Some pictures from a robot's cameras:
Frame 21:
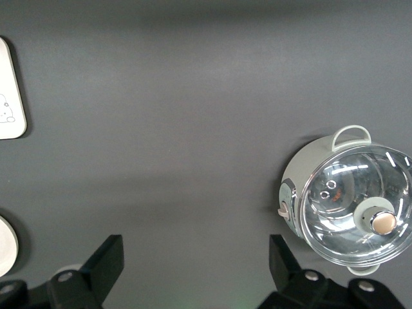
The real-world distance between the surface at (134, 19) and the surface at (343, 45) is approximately 0.437 meters.
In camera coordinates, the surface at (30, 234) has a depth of 0.611 meters.
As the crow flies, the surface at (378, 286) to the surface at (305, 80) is 0.503 meters.
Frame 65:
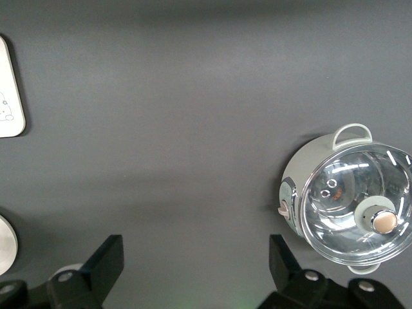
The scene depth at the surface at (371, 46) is 0.511 meters.
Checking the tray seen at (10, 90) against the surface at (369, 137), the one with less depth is the surface at (369, 137).
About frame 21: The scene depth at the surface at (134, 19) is 0.508 meters.
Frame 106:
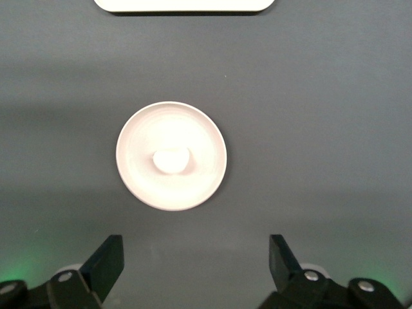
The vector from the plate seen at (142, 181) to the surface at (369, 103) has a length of 0.428 meters.
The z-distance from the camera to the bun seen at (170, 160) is 0.423 meters.
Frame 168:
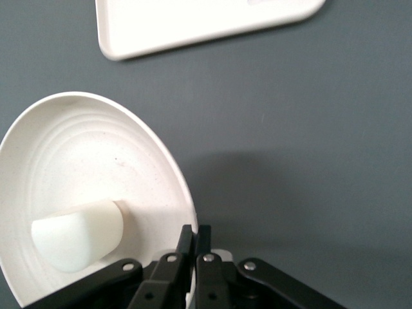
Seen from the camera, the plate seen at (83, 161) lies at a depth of 0.200 meters.
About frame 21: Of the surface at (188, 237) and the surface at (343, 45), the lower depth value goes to the surface at (343, 45).
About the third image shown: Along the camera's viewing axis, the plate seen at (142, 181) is 0.460 meters out.
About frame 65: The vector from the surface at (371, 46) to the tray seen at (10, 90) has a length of 0.770 meters.
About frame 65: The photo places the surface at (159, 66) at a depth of 0.523 meters.
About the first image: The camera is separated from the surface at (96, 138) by 0.559 meters.
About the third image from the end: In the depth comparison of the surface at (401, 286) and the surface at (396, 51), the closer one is the surface at (396, 51).
